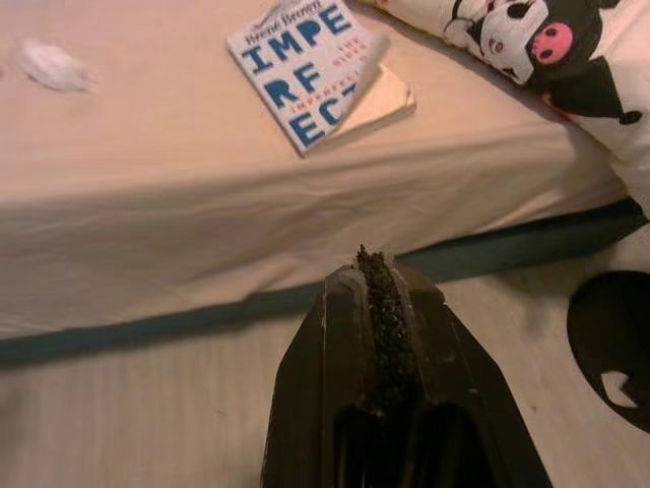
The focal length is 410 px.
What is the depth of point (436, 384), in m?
0.06
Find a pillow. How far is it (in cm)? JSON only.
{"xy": [579, 53], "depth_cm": 40.2}
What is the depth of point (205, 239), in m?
0.43
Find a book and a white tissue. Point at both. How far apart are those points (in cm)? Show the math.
Book: pixel (310, 60), depth ≈ 42.4 cm
White tissue: pixel (46, 63), depth ≈ 39.5 cm
Difference across the image ≈ 25.7 cm
Depth difference = 42.4 − 39.5 = 2.9 cm
Distance = √(difference across the image² + depth difference²) = √(25.7² + 2.9²) = 25.9 cm
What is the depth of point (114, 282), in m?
0.44
